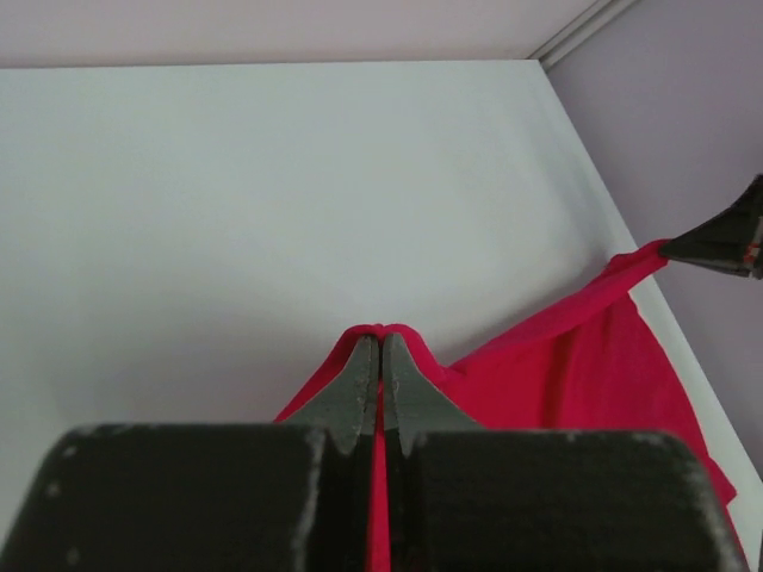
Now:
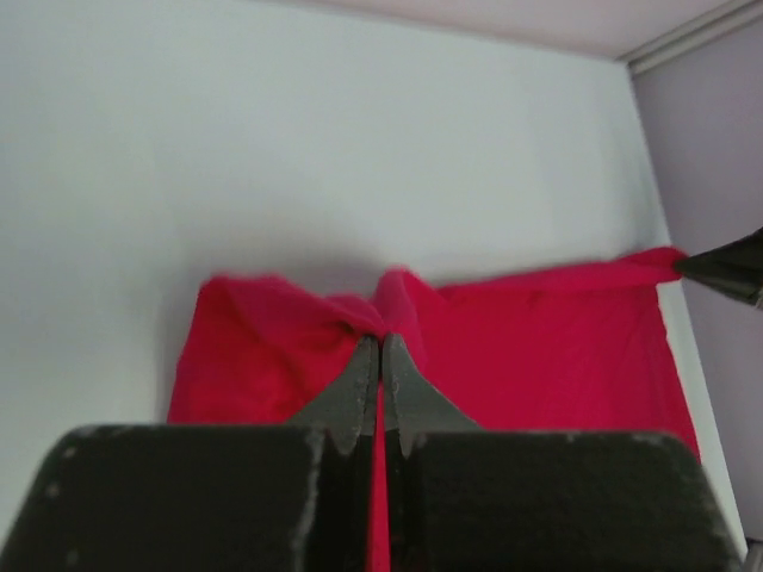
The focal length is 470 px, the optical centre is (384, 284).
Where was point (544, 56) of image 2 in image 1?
[455, 67]
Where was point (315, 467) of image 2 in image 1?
on the gripper
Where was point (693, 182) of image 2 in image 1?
[625, 156]
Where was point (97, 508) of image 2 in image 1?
on the gripper
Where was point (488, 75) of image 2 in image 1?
[403, 93]
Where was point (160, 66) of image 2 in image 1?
[74, 139]
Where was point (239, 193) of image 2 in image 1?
[174, 243]
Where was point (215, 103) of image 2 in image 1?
[135, 163]
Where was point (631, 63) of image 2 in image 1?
[541, 59]
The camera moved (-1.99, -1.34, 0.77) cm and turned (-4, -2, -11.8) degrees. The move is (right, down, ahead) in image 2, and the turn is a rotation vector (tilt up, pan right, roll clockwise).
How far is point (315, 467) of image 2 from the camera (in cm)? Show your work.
Same point in image 1: it moves with the camera, so can't triangulate
Depth ≈ 3.5 cm
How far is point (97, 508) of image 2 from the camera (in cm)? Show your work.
Same point in image 1: it moves with the camera, so can't triangulate
Depth ≈ 3.1 cm
